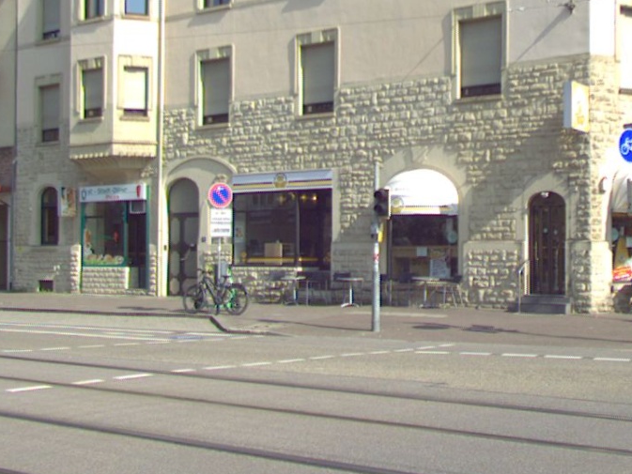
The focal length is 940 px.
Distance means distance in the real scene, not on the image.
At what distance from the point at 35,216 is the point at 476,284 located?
56.4 feet

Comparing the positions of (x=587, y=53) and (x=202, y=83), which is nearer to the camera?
(x=587, y=53)

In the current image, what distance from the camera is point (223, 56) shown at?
91.9 feet

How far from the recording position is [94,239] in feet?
105

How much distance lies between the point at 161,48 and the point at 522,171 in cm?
1283

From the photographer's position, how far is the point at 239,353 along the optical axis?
50.1 ft

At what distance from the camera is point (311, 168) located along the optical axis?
85.1 ft

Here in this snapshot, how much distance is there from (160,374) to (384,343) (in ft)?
22.7

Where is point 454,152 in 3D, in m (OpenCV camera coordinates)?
(3.49, -2.06, 23.32)

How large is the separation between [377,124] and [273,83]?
12.4 feet

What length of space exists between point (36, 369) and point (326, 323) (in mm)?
9536

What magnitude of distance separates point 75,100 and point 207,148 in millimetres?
5071

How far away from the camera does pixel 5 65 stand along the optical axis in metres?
34.1

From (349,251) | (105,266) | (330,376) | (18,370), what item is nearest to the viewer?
(330,376)

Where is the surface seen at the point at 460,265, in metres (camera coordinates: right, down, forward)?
(3.60, 0.67, 23.18)

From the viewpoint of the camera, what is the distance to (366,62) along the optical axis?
24975 millimetres

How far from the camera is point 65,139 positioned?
32010 mm

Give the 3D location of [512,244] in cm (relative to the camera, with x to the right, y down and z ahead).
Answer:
(472, 17, 2239)

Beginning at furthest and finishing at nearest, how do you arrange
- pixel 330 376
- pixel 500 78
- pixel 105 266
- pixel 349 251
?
pixel 105 266
pixel 349 251
pixel 500 78
pixel 330 376

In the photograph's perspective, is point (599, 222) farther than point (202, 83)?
No

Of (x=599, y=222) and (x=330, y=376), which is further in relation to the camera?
(x=599, y=222)

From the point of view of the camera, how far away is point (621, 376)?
37.3 feet

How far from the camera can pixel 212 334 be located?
20.2 meters
